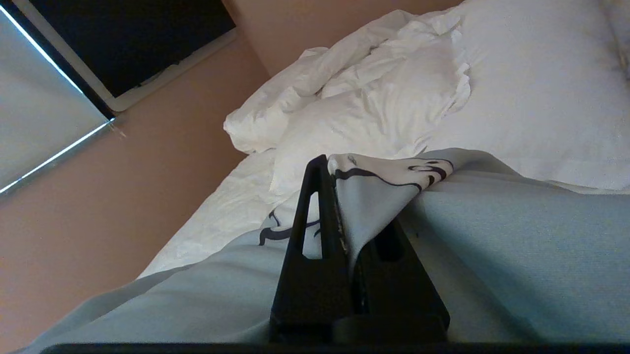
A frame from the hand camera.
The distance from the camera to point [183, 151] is 2.14 m.
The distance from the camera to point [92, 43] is 1.69 m.
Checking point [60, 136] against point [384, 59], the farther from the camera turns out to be point [60, 136].
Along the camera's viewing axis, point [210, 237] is 1.18 m out.
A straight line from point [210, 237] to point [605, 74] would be 1.19 m long.
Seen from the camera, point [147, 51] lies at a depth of 1.92 m.
